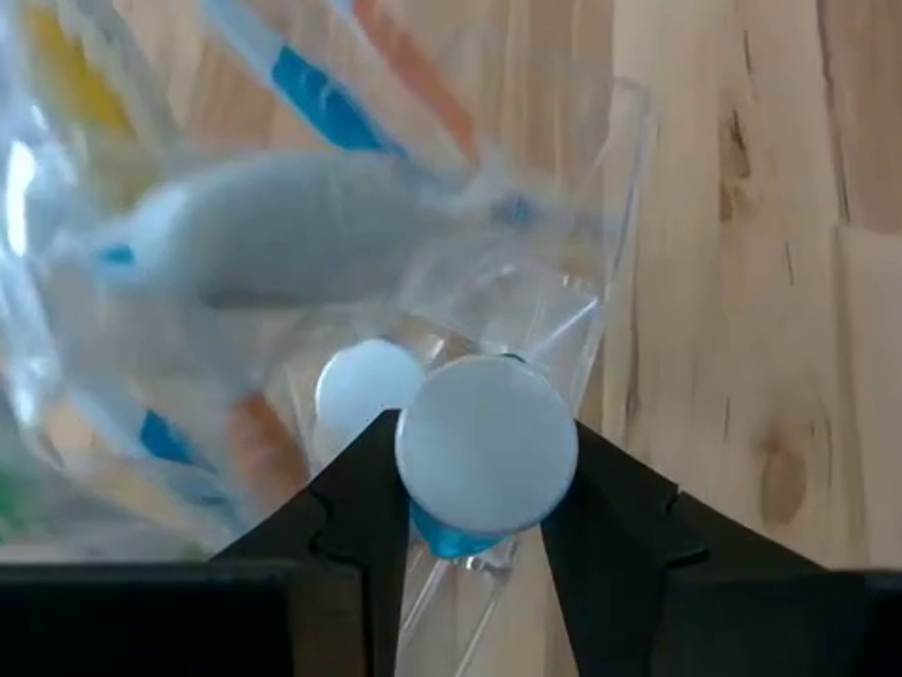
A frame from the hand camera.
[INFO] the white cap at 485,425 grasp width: 22 millimetres.
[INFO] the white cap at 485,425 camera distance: 78 millimetres.
